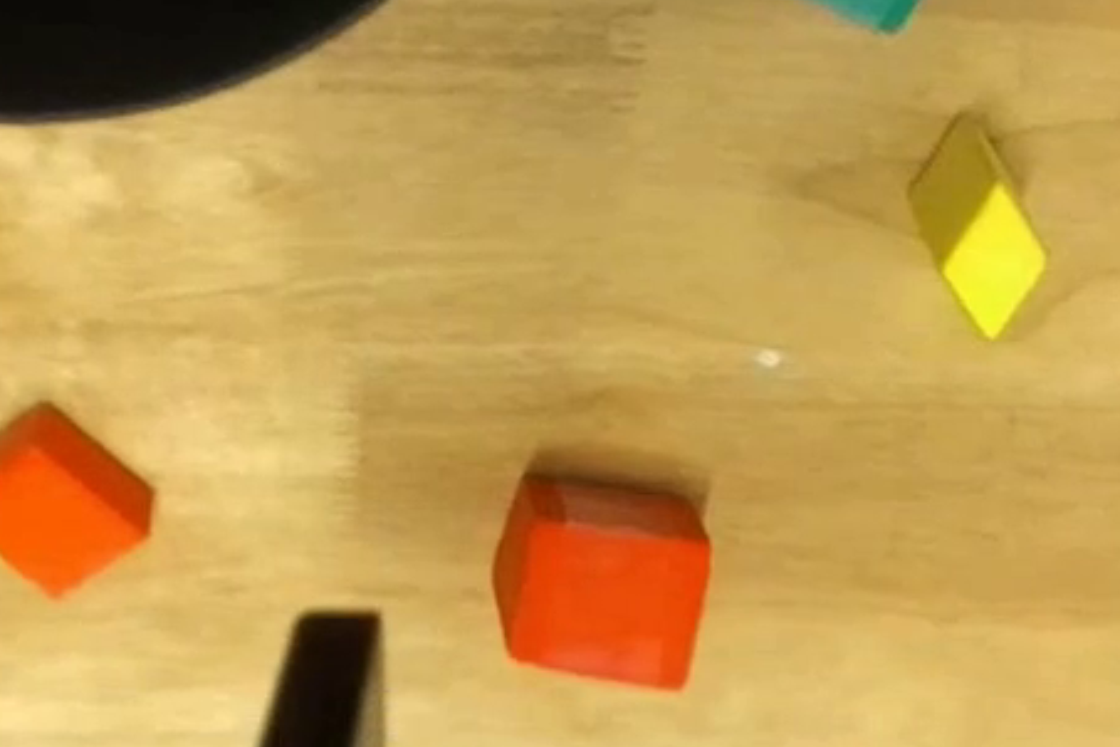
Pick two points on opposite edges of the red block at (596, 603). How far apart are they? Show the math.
Physical span ≈ 4.5 cm
Endpoints: (584, 678), (617, 478)
Span in pixels = √((617 − 584)² + (678 − 478)²) = 203 px
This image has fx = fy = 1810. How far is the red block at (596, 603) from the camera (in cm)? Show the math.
Distance = focal length × physical span ÷ span in pixels = 1810 × 4.5 ÷ 203 = 40.1 cm
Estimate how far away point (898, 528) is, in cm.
41.6
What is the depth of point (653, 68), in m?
0.34
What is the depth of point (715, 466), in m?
0.40
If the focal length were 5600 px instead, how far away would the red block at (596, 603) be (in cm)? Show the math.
Distance = focal length × physical span ÷ span in pixels = 5600 × 4.5 ÷ 203 = 124.1 cm
